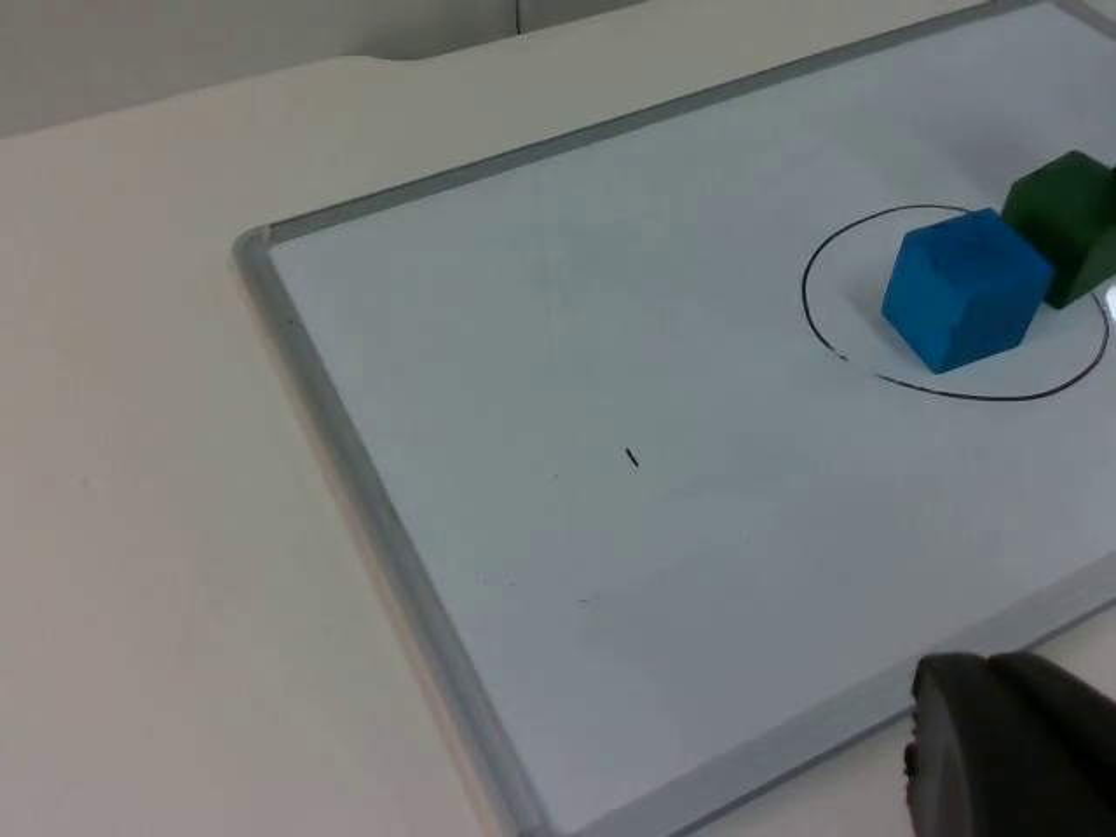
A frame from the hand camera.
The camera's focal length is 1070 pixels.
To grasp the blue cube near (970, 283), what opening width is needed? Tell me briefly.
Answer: Around 0.078 metres, I'd say.
